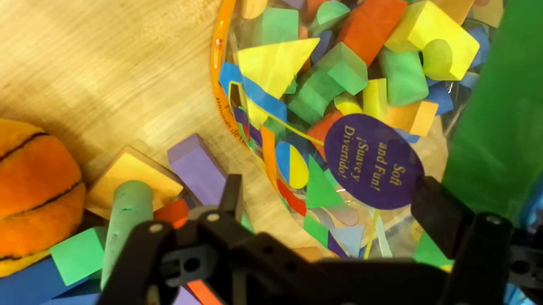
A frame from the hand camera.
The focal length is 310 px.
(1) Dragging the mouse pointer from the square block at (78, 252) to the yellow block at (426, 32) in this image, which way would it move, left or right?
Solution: right
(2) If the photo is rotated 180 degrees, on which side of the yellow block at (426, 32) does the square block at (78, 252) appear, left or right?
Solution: right
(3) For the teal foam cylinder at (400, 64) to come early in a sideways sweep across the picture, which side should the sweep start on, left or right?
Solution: right
